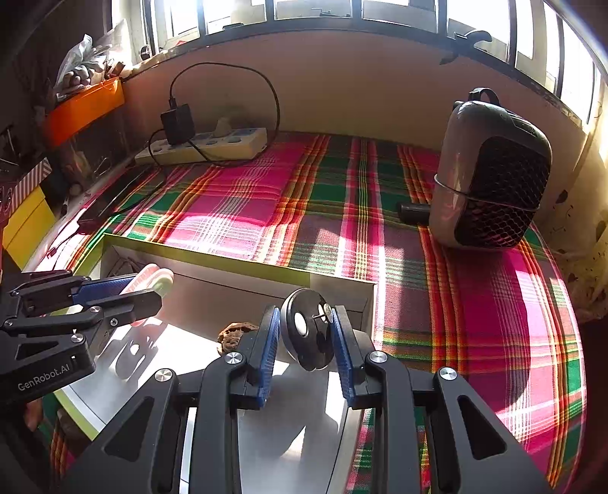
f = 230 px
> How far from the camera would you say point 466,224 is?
0.153 m
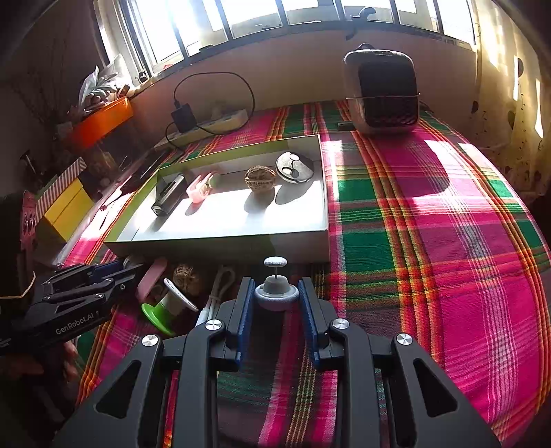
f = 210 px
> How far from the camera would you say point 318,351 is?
0.069 m
